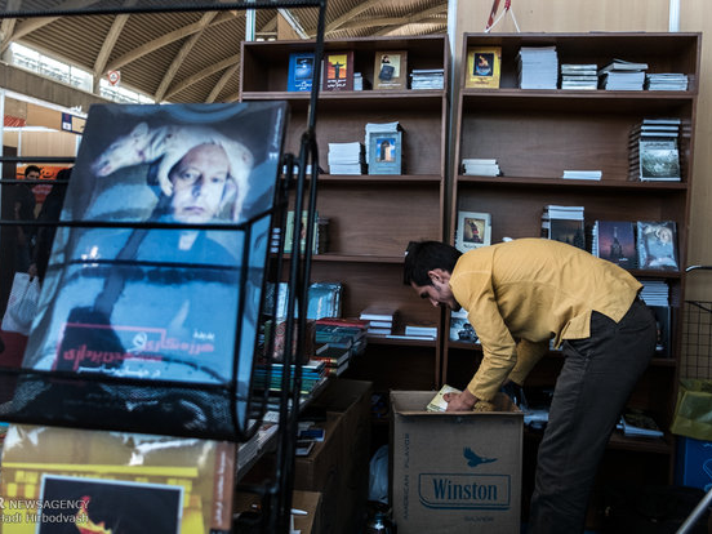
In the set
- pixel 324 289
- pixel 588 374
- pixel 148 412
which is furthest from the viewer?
pixel 324 289

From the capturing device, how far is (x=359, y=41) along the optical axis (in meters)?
2.89

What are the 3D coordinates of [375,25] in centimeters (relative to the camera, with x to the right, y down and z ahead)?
(49, -601, 1479)

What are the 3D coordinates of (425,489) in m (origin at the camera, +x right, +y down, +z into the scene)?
(0.25, 0.81, 2.16)

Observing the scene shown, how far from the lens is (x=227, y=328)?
0.77 metres

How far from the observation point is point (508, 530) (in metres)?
2.15

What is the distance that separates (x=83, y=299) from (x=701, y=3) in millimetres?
3307

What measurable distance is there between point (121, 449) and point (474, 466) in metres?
1.64

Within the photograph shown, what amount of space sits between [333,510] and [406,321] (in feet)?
4.72

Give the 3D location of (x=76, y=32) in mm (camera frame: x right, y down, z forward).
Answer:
(-4359, -3654, 9197)

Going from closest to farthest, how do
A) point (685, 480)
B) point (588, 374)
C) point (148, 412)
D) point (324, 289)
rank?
point (148, 412)
point (588, 374)
point (685, 480)
point (324, 289)

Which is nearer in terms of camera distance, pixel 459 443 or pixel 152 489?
pixel 152 489

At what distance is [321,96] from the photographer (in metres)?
2.95

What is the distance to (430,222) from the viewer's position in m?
3.17

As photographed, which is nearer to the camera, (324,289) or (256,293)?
(256,293)

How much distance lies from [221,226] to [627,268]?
8.13ft

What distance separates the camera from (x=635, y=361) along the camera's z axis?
1.99m

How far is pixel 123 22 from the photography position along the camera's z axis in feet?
32.2

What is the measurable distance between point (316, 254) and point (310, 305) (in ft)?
0.95

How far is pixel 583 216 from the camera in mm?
2956

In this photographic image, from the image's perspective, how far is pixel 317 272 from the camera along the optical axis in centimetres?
330

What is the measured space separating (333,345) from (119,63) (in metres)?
9.97

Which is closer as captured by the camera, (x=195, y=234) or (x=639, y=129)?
(x=195, y=234)
